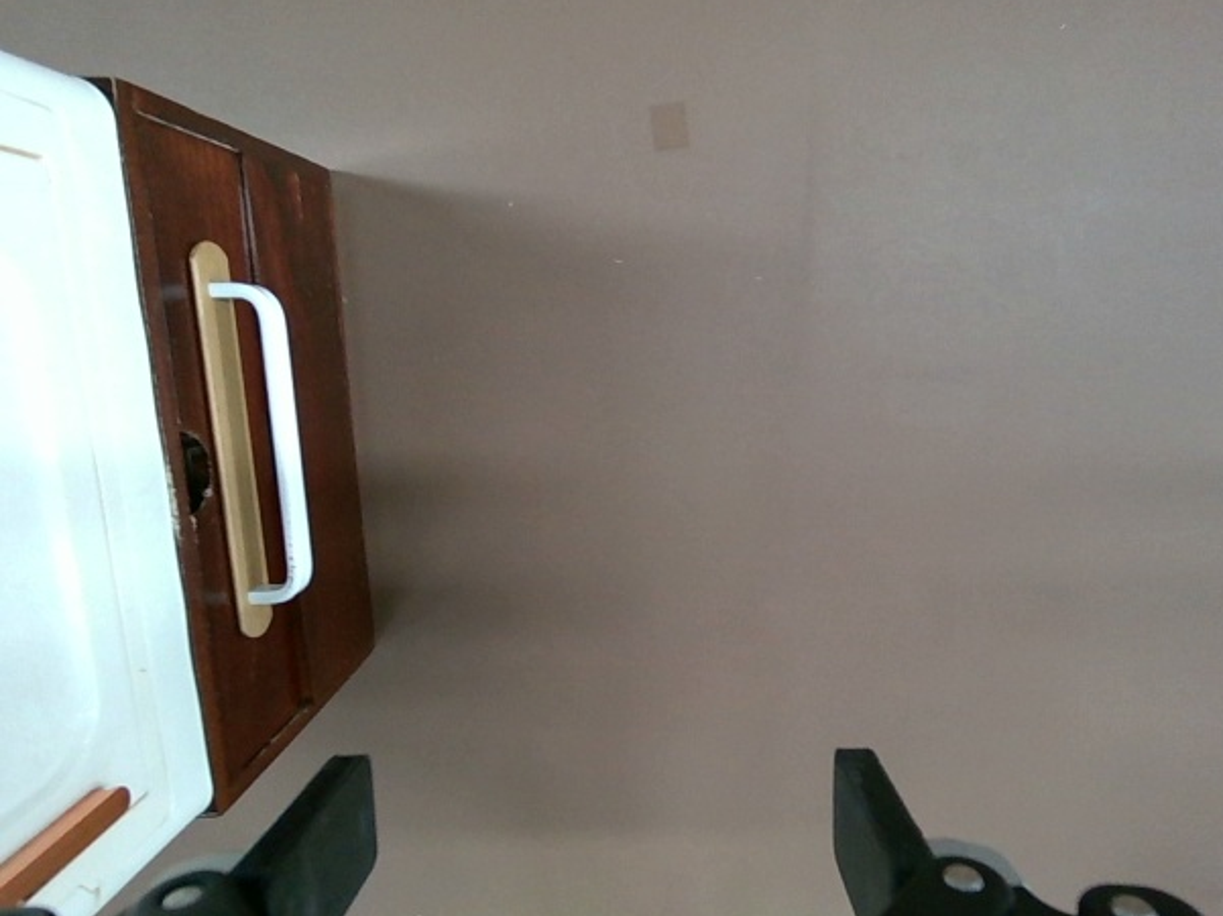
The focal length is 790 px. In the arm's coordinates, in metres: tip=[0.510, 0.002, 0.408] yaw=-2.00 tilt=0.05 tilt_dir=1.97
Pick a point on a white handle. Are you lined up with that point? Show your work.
White handle: pixel (287, 448)
Spot straight below the gripper: (654, 436)
Offset right in the picture ≈ -0.187 m
Offset up in the picture ≈ 0.017 m
Picture right, in the arm's axes = (cos(yaw), sin(yaw)) = (cos(-2.00), sin(-2.00)) = (-0.416, -0.909)
Picture up, in the arm's axes = (-sin(yaw), cos(yaw)) = (0.909, -0.416)
Move = offset right · picture right + offset up · picture up = -0.187 · (-0.416, -0.909) + 0.017 · (0.909, -0.416) = (0.093, 0.163) m
New position = tip + move = (0.510, 0.002) + (0.093, 0.163) = (0.603, 0.165) m
Length of the move = √(0.093² + 0.163²) = 0.188 m
Lined up (within 0.02 m)? 0.188 ≥ 0.02, so no
